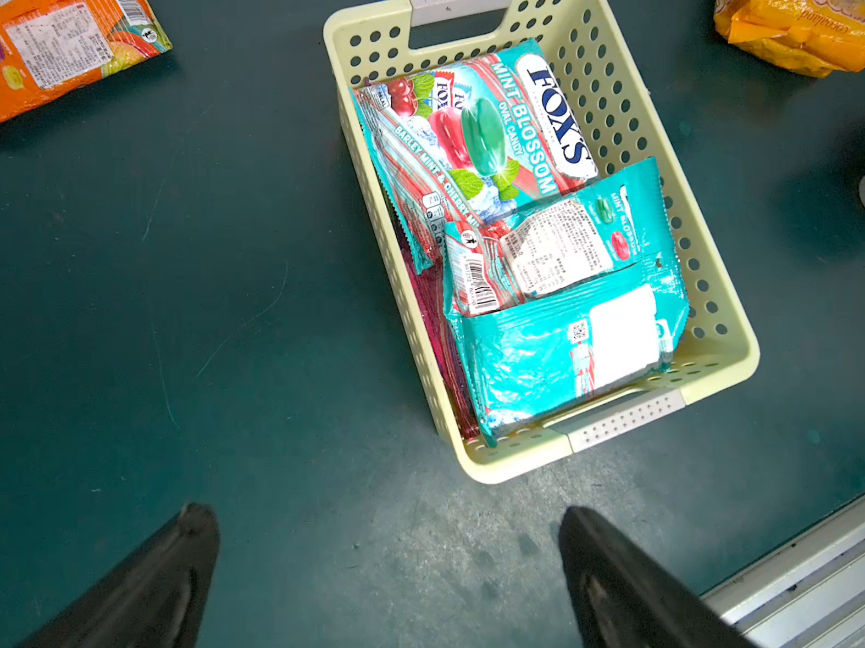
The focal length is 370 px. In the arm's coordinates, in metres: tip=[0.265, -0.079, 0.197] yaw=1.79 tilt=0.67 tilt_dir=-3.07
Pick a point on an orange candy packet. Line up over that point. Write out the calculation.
Orange candy packet: pixel (33, 56)
Spot straight below the gripper: (360, 443)
Offset right in the image ≈ -0.251 m
Offset up in the image ≈ 0.268 m
Image right, in the arm's axes = (cos(yaw), sin(yaw)) = (cos(1.79), sin(1.79)) = (-0.217, 0.976)
Image up, in the arm's axes = (-sin(yaw), cos(yaw)) = (-0.976, -0.217)
Move = offset right * image right + offset up * image up = -0.251 * (-0.217, 0.976) + 0.268 * (-0.976, -0.217) = (-0.207, -0.303) m
New position = tip + move = (0.265, -0.079) + (-0.207, -0.303) = (0.058, -0.382) m
Distance to move = sqrt((-0.207)^2 + (-0.303)^2) = 0.367 m
Lined up already (within 0.02 m)? 0.367 >= 0.02, so no
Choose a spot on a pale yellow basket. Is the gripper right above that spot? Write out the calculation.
Pale yellow basket: pixel (626, 113)
Spot straight below the gripper: (360, 443)
Offset right in the image ≈ 0.189 m
Offset up in the image ≈ 0.222 m
Image right, in the arm's axes = (cos(yaw), sin(yaw)) = (cos(1.79), sin(1.79)) = (-0.217, 0.976)
Image up, in the arm's axes = (-sin(yaw), cos(yaw)) = (-0.976, -0.217)
Move = offset right * image right + offset up * image up = 0.189 * (-0.217, 0.976) + 0.222 * (-0.976, -0.217) = (-0.258, 0.136) m
New position = tip + move = (0.265, -0.079) + (-0.258, 0.136) = (0.007, 0.057) m
Distance to move = sqrt((-0.258)^2 + 0.136^2) = 0.292 m
Lined up (within 0.02 m)? 0.292 >= 0.02, so no
